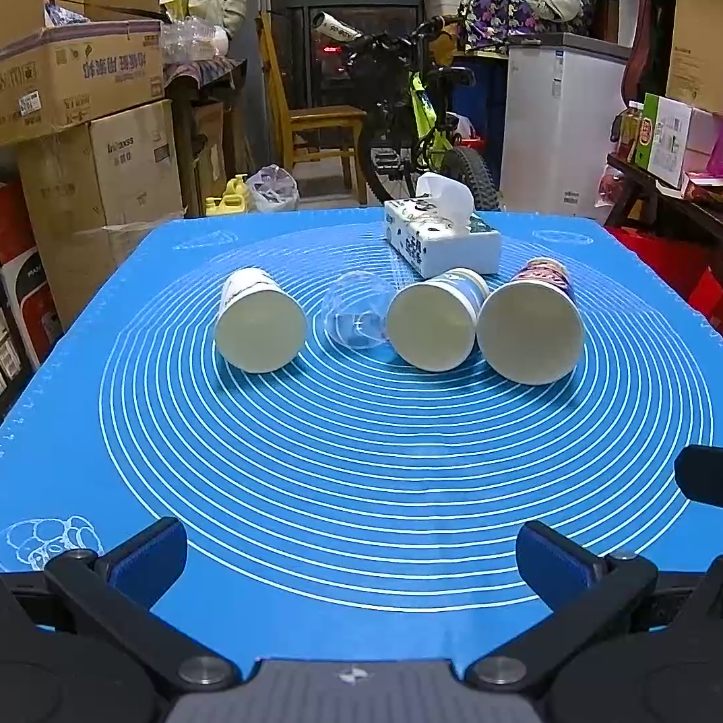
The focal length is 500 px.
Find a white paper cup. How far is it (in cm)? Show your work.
Location: (261, 326)
Edges: (223, 356), (286, 293)
Size in pixels = √((286 − 223)² + (356 − 293)²) = 89 px
Physical size ≈ 6.6 cm
Distance = focal length × physical size / size in pixels = 500 × 6.6 / 89 = 37.1 cm
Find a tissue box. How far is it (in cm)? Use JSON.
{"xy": [426, 238], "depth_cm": 48.2}
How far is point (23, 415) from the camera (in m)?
0.35
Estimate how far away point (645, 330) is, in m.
0.44
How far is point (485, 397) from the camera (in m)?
0.36
